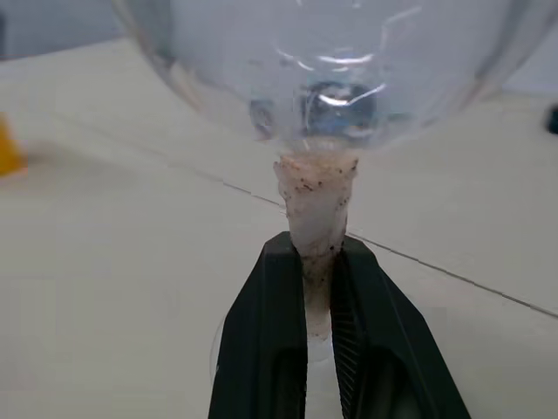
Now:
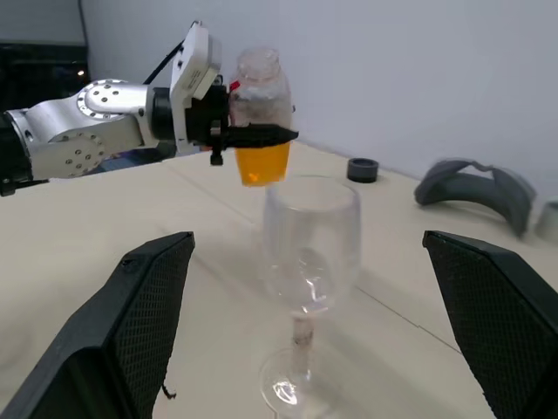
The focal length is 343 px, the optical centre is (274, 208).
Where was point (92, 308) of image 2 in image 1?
on the gripper
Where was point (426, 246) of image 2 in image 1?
on the gripper
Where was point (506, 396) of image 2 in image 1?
on the gripper
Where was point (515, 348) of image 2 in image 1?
on the gripper
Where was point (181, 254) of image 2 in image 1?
on the gripper
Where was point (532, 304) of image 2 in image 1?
on the gripper
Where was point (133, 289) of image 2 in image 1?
on the gripper
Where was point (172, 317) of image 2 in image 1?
on the gripper
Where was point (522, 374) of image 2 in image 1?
on the gripper
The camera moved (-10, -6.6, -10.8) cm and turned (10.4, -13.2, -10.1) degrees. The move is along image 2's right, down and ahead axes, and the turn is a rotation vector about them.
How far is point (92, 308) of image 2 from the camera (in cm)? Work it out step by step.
Match in image 1: it moves with the camera, so can't triangulate
Depth ≈ 6.3 cm
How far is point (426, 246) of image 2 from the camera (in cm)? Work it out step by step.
Match in image 1: it moves with the camera, so can't triangulate
Depth ≈ 10.3 cm
